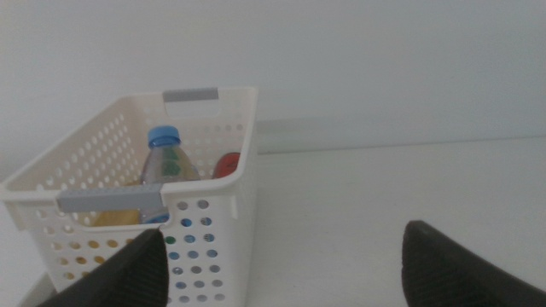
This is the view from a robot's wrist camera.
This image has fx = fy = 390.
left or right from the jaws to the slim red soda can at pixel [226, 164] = Left.
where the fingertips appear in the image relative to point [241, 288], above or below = Above.
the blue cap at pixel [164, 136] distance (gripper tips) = 308 millimetres.
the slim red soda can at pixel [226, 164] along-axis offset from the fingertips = 343 millimetres.
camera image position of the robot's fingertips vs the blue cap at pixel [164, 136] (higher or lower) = Lower.
